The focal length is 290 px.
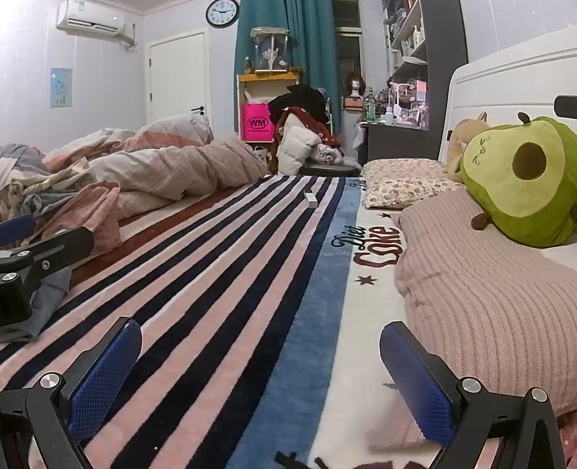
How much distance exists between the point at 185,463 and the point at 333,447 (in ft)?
0.442

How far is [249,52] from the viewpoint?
2.640 meters

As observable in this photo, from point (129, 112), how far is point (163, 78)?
0.627 m

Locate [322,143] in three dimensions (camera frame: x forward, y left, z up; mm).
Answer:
(2054, -261, 676)

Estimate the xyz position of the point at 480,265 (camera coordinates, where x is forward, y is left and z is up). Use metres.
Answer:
(0.375, -0.303, -0.046)

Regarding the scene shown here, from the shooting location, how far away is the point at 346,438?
0.709 feet

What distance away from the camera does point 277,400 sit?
0.879ft

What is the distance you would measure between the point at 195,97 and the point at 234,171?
2.573m

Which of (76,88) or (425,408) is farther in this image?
(76,88)

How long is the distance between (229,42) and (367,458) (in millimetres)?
3584

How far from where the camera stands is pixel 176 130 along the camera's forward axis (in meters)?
0.986

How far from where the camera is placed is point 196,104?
3091mm

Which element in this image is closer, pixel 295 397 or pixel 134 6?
pixel 295 397

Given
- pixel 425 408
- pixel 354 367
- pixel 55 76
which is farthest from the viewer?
pixel 55 76

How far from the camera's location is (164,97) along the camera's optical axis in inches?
122.70

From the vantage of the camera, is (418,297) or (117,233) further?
(117,233)

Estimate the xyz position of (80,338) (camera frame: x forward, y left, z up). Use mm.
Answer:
(312, 293, -150)

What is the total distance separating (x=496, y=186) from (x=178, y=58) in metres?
3.648

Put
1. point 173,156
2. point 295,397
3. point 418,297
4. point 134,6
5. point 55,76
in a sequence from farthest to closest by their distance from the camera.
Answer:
point 134,6, point 55,76, point 173,156, point 418,297, point 295,397

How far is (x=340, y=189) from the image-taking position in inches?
45.27

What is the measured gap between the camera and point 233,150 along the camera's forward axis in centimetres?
111.8

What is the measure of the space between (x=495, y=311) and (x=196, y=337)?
374mm

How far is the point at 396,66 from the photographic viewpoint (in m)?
1.999
